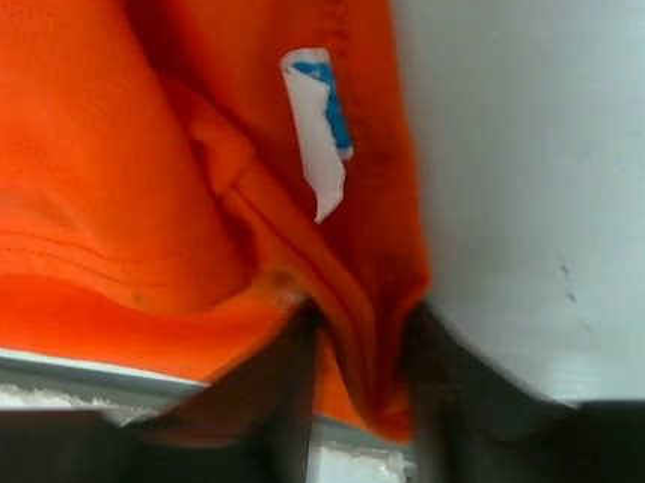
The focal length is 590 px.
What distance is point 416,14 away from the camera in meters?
0.091

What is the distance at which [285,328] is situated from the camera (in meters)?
0.119

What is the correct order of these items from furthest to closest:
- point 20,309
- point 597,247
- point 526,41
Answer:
point 20,309, point 597,247, point 526,41

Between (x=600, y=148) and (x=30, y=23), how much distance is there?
0.094m

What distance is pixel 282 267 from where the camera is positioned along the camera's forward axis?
116 mm

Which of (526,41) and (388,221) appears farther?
(388,221)

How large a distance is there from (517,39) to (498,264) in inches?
2.06

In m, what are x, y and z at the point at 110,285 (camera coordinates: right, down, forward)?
(-0.043, 0.009, 0.124)

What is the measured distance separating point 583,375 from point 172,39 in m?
0.120

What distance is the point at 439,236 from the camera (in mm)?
124

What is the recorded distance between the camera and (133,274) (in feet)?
0.375

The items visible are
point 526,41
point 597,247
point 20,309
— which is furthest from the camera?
point 20,309

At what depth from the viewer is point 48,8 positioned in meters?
0.091

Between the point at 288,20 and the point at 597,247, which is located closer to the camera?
the point at 288,20

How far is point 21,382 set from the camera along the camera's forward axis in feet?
0.908

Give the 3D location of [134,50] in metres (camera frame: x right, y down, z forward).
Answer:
(-0.030, -0.030, 0.095)

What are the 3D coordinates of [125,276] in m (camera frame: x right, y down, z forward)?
(-0.037, 0.006, 0.116)

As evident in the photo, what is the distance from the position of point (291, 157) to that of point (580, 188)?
5.3 centimetres

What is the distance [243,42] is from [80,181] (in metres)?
0.038

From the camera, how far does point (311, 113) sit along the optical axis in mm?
100

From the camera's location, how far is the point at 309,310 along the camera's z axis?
12.9 cm

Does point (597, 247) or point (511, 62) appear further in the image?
point (597, 247)

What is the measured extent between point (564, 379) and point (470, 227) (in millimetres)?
56
